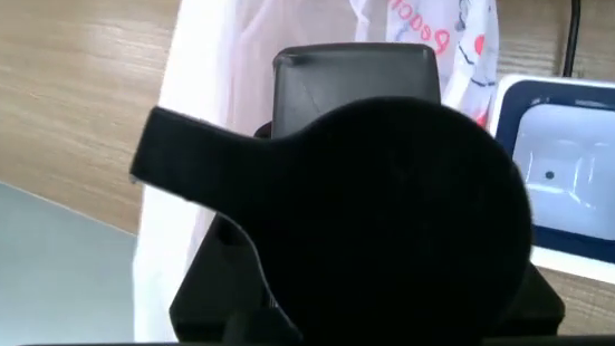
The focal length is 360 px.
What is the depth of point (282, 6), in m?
0.301
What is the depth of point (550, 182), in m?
0.201
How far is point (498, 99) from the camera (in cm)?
21.1
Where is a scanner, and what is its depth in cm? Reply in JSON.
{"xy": [577, 175], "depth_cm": 19.7}
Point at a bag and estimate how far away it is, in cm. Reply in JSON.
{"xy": [274, 29], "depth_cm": 30.3}
